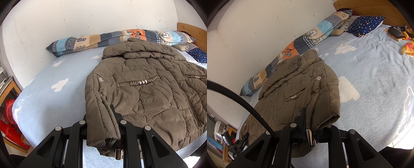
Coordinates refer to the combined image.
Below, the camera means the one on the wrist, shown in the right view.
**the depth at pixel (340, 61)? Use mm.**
311 millimetres

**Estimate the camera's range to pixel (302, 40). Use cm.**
67.7 centimetres

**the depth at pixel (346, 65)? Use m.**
0.276 metres

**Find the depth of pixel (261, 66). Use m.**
1.240 metres

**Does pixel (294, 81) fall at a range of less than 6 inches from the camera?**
no

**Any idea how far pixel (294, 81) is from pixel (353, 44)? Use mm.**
384 millimetres

